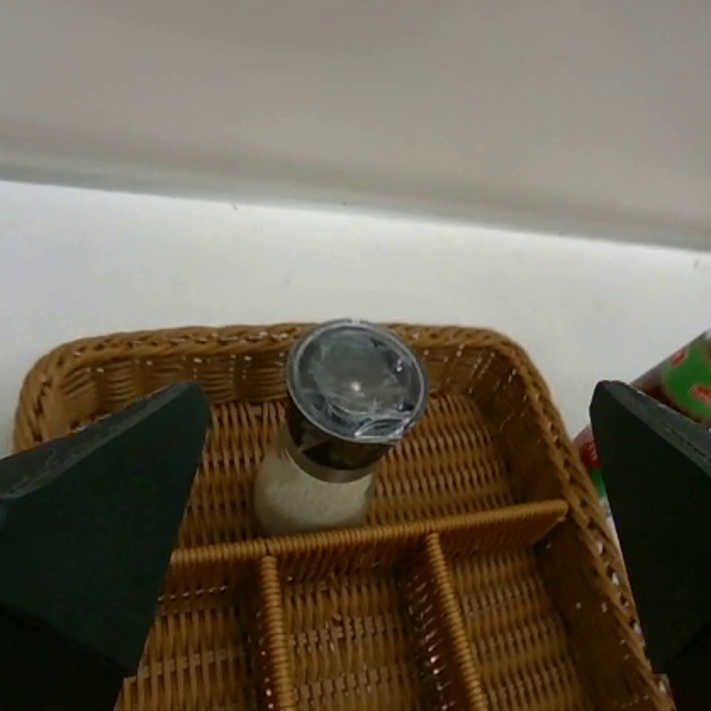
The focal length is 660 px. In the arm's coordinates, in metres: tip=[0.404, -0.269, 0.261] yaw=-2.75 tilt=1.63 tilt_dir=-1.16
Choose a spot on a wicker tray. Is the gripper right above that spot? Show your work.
Wicker tray: pixel (475, 603)
Where the gripper would land: (240, 678)
Offset right in the picture: about 0.123 m
Offset up in the picture: about 0.050 m
Picture right, in the arm's axes = (cos(yaw), sin(yaw)) = (cos(-2.75), sin(-2.75)) = (-0.924, -0.382)
Picture up, in the arm's axes = (-sin(yaw), cos(yaw)) = (0.382, -0.924)
Move = offset right * picture right + offset up * picture up = 0.123 * (-0.924, -0.382) + 0.050 * (0.382, -0.924) = (-0.095, -0.093) m
Target = tip + move = (0.404, -0.269) + (-0.095, -0.093) = (0.309, -0.362) m
Distance to move = sqrt((-0.095)^2 + (-0.093)^2) = 0.133 m
Lined up (within 0.02 m)? 0.133 >= 0.02, so no
